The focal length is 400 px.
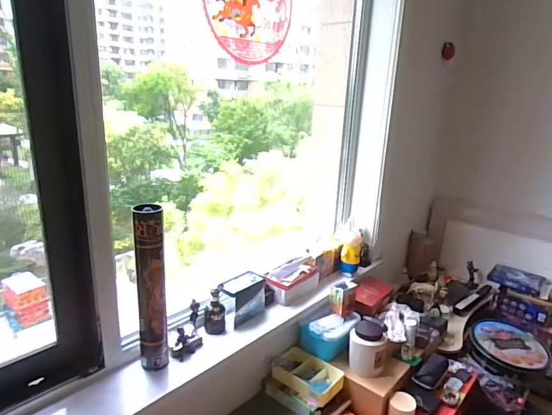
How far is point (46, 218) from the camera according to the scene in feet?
2.744

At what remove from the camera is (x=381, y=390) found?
45.01 inches

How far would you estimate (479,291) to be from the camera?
1.755 meters

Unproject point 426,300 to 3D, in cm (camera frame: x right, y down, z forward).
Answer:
(63.7, 39.6, 168.9)

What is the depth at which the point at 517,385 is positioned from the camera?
131.3cm

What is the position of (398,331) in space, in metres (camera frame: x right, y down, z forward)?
(0.388, 0.392, 1.263)

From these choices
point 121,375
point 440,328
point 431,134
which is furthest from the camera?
point 431,134

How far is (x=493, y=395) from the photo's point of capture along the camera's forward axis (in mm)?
1281

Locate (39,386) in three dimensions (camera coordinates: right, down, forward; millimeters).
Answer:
(-526, 397, 885)

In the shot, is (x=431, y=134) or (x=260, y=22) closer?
(x=260, y=22)

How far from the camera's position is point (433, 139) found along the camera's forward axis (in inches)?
79.27

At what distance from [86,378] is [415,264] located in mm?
1454

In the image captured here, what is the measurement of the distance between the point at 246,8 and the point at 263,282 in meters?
0.761

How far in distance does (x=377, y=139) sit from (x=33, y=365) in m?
1.273

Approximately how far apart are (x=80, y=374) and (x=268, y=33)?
974mm

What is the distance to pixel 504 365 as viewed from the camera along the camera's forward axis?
53.32 inches

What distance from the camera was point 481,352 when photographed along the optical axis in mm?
1426

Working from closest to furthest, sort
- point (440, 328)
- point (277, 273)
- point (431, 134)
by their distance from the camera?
point (277, 273) < point (440, 328) < point (431, 134)

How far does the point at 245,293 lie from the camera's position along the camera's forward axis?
115.0 cm

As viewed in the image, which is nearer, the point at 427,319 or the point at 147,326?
the point at 147,326

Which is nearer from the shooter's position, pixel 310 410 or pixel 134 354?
pixel 134 354

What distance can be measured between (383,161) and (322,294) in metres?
0.562

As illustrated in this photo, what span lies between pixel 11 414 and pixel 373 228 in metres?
1.245
